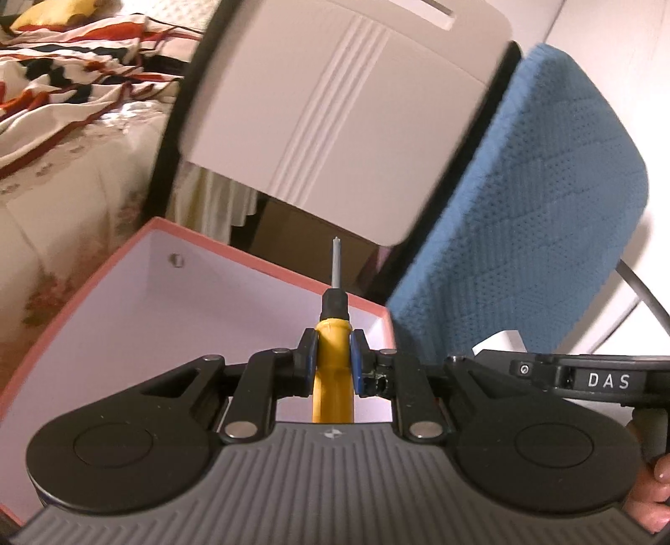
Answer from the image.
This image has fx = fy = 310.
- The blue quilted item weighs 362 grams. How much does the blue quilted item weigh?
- The blue quilted item weighs 362 grams.
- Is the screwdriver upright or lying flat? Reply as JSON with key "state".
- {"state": "upright"}
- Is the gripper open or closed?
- Closed on an object
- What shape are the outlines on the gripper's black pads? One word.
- Oval
- Let me know the depth of the pink-rimmed box near (258, 263). I need it in cm.
- About 34.9 cm from the camera.
